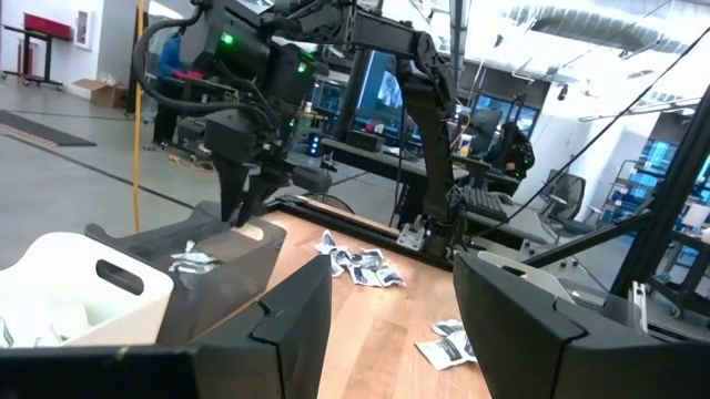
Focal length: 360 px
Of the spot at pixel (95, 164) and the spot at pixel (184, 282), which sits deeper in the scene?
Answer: The spot at pixel (95, 164).
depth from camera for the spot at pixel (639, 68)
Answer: 4.48 metres.
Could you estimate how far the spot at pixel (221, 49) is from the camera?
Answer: 0.32 metres.
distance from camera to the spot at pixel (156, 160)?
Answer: 4.10 metres.
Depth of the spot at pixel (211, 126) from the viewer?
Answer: 0.34 metres.
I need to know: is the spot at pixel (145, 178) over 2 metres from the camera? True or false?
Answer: True.
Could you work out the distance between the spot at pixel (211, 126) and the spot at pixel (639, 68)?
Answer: 5.77 metres.
